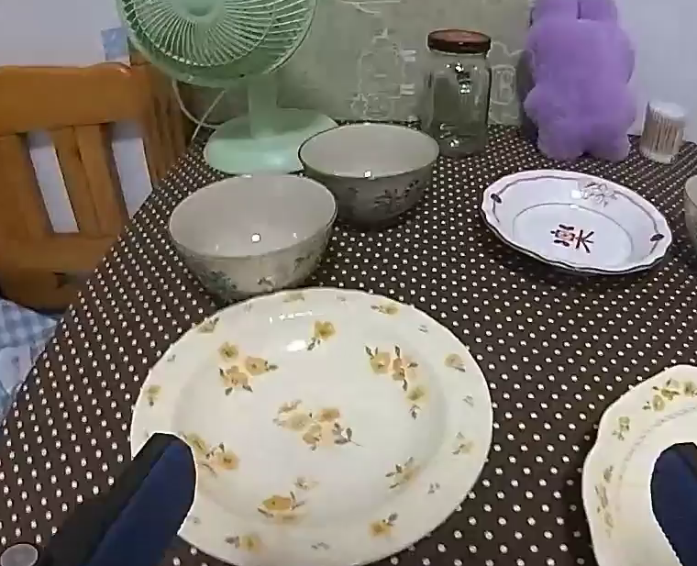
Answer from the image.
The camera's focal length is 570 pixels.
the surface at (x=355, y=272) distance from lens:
464 millimeters
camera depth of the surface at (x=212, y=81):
545 millimeters
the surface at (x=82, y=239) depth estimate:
874 millimeters
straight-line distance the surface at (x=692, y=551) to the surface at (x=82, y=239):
953 millimeters
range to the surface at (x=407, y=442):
310 millimeters
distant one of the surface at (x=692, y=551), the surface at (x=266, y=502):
The surface at (x=266, y=502)
